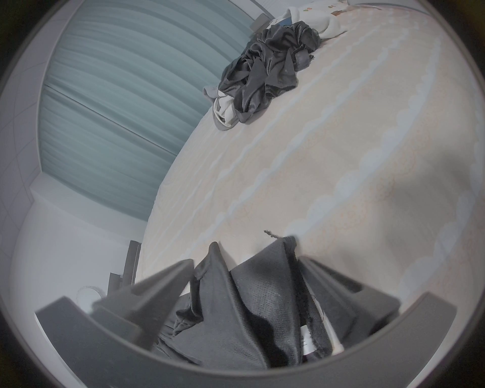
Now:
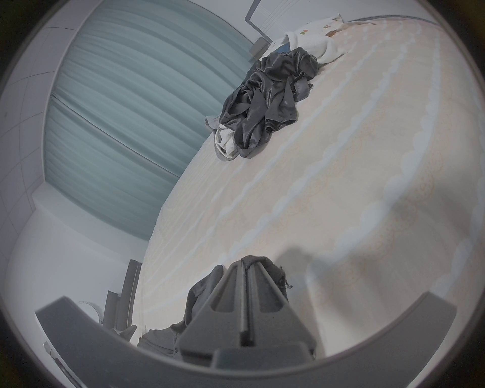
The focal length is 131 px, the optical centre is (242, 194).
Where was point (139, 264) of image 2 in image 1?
[139, 244]
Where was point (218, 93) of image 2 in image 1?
[218, 69]
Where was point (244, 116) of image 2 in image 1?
[243, 83]
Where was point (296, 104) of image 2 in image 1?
[297, 73]
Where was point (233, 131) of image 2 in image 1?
[232, 98]
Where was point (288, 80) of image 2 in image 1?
[289, 51]
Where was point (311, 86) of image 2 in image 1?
[312, 57]
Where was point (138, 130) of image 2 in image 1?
[134, 109]
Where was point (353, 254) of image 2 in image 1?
[353, 196]
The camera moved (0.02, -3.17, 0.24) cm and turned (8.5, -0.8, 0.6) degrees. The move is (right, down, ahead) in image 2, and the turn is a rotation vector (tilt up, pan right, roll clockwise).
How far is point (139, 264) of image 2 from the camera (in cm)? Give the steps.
Same point in image 1: (139, 244)
Lens distortion: too large to triangulate
Estimated depth ≈ 165.4 cm
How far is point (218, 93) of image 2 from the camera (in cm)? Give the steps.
Same point in image 1: (218, 69)
Lens distortion: too large to triangulate
Estimated depth ≈ 109.7 cm
